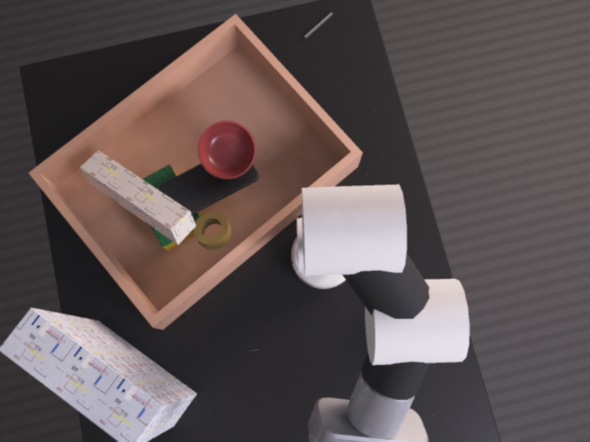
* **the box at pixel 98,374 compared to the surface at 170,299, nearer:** the box at pixel 98,374
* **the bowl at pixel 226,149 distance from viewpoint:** 1.008 m
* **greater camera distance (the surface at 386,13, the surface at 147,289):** the surface at 386,13
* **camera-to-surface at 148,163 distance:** 1.064 m
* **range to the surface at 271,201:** 1.052 m
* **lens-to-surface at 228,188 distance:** 0.996 m
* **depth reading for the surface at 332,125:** 1.002 m
